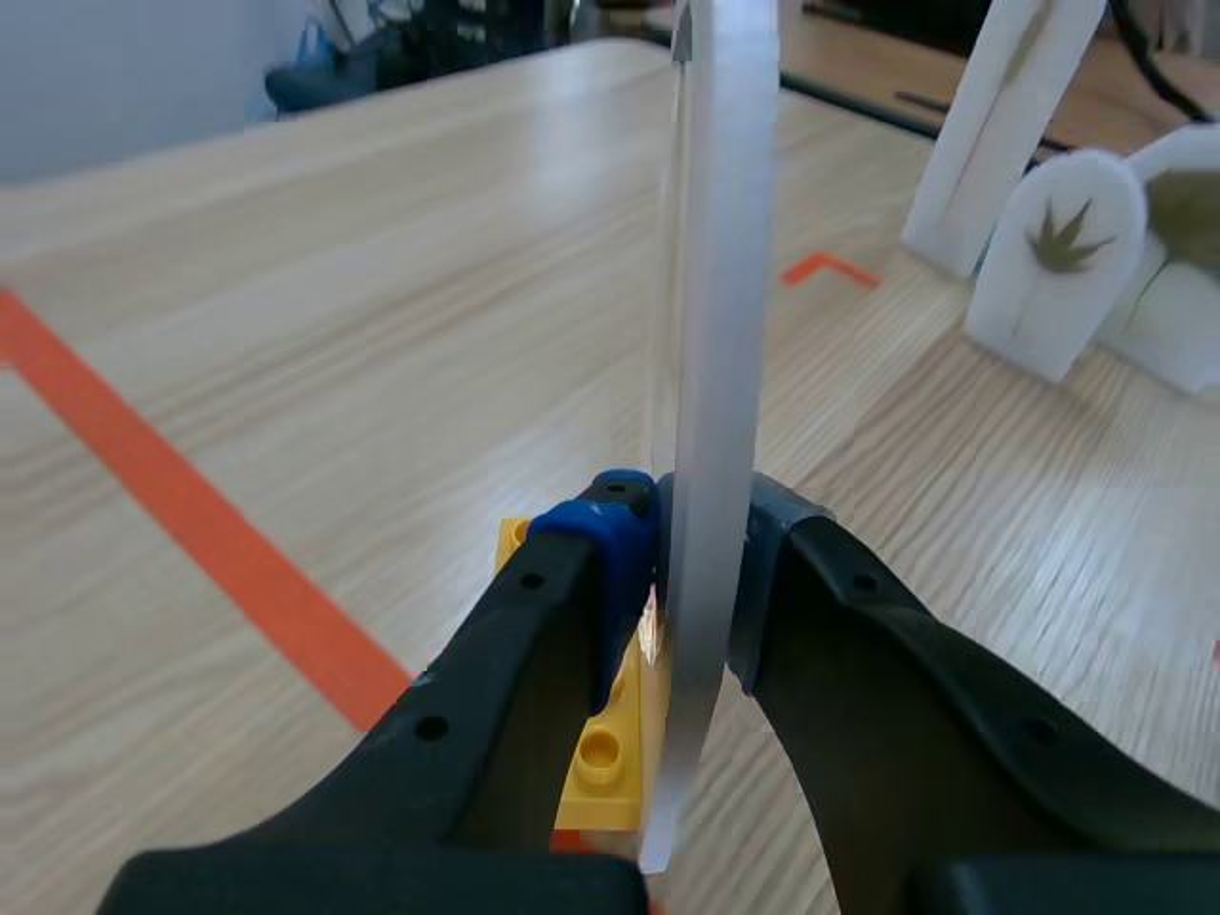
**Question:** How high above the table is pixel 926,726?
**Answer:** Relative to the table, the height of pixel 926,726 is 109 millimeters.

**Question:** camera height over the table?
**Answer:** The lens's height over the table is 192 millimeters.

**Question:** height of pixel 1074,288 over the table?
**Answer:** Measured up from the table, pixel 1074,288 is at 43 millimeters.

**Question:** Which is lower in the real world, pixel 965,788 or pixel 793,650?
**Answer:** The one that's lower is pixel 793,650.

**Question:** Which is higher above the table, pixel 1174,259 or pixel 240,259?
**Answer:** Of pixel 1174,259 and pixel 240,259, pixel 1174,259 is higher.

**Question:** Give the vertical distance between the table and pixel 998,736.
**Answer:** Measured up from the table, pixel 998,736 is at 118 millimeters.

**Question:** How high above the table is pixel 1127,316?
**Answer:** Pixel 1127,316 is 19 millimeters above the table.

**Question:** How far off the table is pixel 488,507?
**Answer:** Relative to the table, the height of pixel 488,507 is 0 millimeters.

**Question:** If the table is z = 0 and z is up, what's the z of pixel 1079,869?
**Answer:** Relative to the table, the height of pixel 1079,869 is 134 millimeters.

